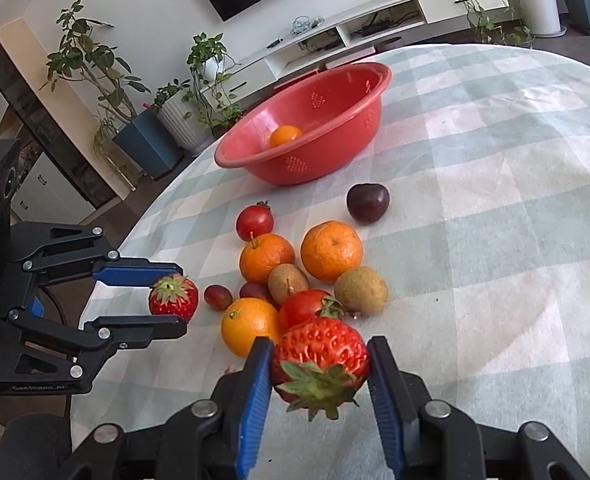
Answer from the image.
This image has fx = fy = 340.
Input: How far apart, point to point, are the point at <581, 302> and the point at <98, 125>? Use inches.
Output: 135.8 inches
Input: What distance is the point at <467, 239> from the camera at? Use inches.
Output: 7.0 inches
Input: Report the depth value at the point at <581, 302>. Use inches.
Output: 4.5 inches
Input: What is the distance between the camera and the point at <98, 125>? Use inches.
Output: 105.5 inches
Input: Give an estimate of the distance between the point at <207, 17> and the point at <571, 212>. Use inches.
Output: 98.7 inches
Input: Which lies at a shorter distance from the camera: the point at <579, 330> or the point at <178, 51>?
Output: the point at <579, 330>
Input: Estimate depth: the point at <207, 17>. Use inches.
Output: 76.6 inches
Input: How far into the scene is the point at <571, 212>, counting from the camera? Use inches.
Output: 5.7 inches
